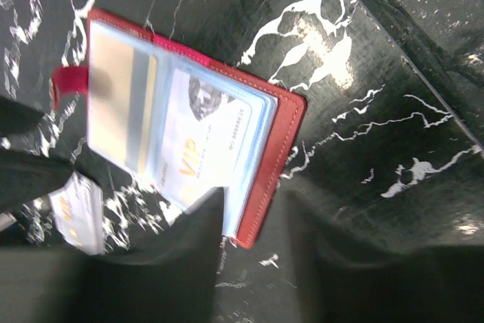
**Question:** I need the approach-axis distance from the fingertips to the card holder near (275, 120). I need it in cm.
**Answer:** 3.5

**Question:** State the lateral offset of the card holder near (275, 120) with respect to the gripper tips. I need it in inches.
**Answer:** 0.4 right

